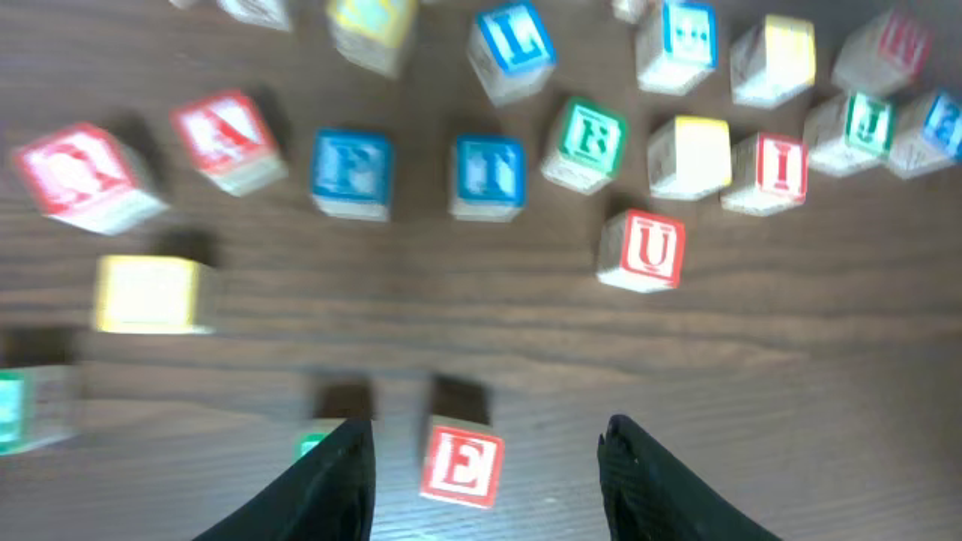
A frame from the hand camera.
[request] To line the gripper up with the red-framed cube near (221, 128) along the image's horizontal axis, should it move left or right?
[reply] left
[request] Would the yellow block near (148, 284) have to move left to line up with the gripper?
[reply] no
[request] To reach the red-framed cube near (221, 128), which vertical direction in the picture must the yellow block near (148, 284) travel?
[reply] up
